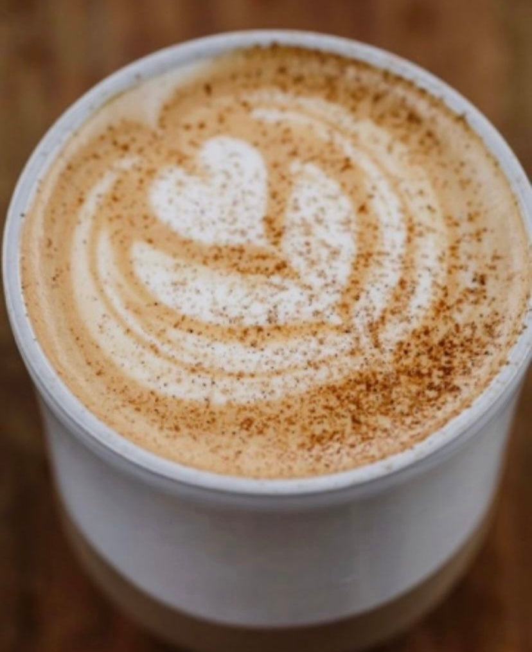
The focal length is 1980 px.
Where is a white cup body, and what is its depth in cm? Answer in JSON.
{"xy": [277, 534], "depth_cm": 33.8}
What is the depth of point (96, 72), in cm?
47.3
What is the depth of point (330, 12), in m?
0.479
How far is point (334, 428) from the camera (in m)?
0.339
